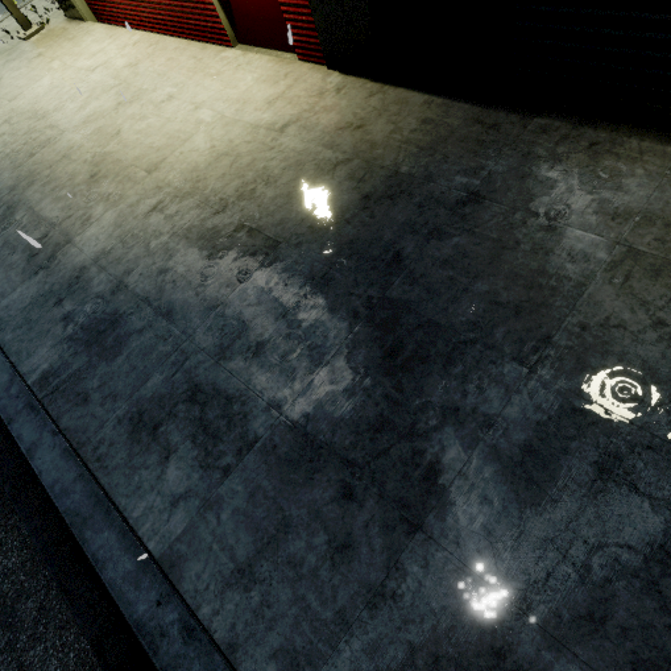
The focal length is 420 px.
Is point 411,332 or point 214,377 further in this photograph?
point 214,377

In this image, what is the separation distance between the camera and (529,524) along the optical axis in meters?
2.31

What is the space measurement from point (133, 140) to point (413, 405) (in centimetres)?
551

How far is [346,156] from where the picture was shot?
4.50 m

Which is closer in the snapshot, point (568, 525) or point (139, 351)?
point (568, 525)

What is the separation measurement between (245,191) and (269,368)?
2.27 meters

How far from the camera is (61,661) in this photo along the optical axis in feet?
9.50

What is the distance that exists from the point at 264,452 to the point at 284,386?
1.69 feet

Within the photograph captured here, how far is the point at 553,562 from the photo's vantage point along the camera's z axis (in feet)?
7.18

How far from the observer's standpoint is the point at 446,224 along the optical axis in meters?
3.63

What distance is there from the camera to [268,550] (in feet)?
8.65

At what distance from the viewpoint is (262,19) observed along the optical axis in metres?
6.12

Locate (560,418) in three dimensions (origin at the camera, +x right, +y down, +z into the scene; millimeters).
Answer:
(1398, 516, 2554)

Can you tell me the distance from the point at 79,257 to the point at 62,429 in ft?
7.07

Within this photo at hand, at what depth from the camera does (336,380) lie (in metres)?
3.14

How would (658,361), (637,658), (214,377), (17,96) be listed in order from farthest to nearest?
1. (17,96)
2. (214,377)
3. (658,361)
4. (637,658)

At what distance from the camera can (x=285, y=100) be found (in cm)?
542

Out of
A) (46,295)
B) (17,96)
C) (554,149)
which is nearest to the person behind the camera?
(554,149)

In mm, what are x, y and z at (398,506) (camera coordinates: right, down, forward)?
(392, 1058, 2551)

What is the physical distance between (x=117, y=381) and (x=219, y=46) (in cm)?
577

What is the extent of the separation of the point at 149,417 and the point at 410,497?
7.16 ft

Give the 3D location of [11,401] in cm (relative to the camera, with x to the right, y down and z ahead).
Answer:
(-297, 61, 394)

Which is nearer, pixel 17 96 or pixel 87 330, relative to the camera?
pixel 87 330
